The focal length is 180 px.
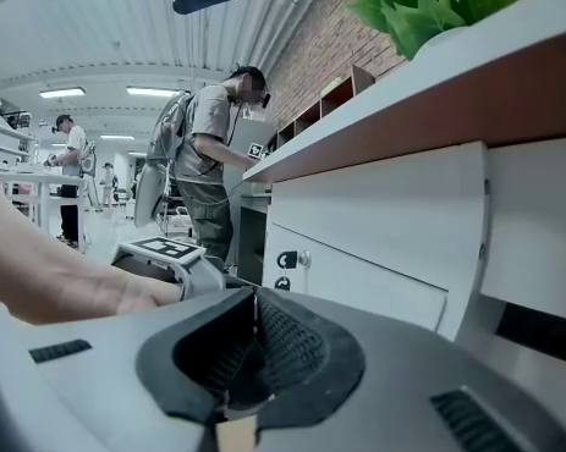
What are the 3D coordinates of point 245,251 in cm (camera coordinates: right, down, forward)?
(-29.2, 20.1, 143.3)

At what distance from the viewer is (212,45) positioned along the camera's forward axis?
177.6 cm

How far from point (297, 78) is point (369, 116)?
1.820 metres

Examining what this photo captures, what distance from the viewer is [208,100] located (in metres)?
0.757

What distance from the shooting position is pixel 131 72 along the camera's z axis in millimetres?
1797

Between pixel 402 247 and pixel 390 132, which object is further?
pixel 402 247

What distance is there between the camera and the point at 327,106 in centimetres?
87.5

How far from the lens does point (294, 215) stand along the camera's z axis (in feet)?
0.901

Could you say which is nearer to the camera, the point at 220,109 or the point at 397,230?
the point at 397,230

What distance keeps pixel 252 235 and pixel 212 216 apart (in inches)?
20.18

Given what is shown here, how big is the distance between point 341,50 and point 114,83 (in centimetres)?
401.6

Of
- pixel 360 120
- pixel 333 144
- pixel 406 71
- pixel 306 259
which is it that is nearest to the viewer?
pixel 406 71

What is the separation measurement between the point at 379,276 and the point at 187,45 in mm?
3381

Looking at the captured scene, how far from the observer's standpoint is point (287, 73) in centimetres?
152.6

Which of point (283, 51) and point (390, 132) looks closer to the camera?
point (390, 132)

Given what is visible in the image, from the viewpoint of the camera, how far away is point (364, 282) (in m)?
0.151

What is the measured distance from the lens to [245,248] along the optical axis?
1.430 meters

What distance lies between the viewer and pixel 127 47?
4.460ft

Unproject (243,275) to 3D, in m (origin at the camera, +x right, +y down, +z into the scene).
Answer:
(-0.306, 0.404, 1.466)

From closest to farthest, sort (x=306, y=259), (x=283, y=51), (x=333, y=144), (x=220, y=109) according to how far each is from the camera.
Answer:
(x=333, y=144)
(x=306, y=259)
(x=220, y=109)
(x=283, y=51)

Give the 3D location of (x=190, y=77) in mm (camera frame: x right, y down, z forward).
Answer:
(-1524, -2501, 2246)

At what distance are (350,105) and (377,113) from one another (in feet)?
0.059

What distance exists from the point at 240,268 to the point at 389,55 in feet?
5.293
